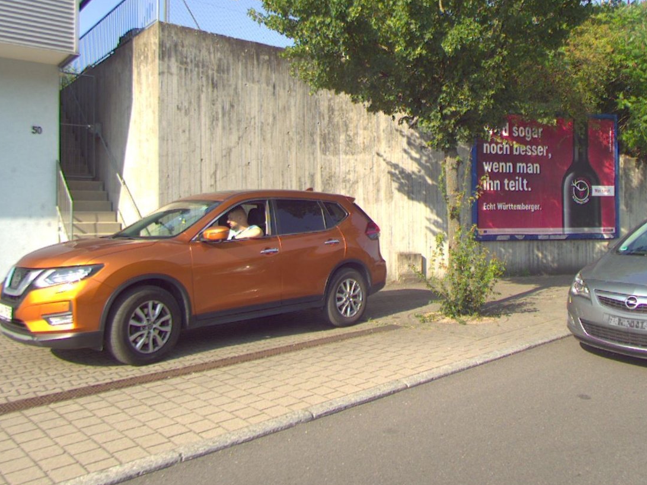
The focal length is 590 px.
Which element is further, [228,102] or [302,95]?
[302,95]

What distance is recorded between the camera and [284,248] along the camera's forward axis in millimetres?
6713

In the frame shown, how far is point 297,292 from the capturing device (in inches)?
269

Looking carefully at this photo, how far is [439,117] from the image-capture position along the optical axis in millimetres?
7508

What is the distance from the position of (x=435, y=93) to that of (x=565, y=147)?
21.3 ft

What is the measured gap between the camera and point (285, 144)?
1093cm

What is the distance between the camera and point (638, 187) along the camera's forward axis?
44.1 feet

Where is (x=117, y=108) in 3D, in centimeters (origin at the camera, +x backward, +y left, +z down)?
(-1102, 384, -241)

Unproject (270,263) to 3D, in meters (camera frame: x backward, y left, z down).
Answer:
(-6.51, 0.58, 0.22)

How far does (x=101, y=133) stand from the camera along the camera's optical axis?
1156cm

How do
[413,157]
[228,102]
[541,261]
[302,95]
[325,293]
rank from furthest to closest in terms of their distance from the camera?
[541,261] → [413,157] → [302,95] → [228,102] → [325,293]

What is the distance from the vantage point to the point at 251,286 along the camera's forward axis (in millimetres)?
6360

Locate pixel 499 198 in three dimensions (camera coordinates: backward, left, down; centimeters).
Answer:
(-1245, -376, -90)

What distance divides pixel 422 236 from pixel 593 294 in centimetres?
643

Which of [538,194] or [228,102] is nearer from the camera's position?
[228,102]

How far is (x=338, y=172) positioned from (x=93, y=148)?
200 inches

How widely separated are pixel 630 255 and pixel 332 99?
6814mm

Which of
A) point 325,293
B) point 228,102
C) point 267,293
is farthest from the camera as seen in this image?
point 228,102

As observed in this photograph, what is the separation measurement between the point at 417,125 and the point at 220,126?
3.68 metres

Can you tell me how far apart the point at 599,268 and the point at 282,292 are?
3353 mm

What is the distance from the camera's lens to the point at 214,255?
6.07m

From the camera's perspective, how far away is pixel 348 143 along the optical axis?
458 inches
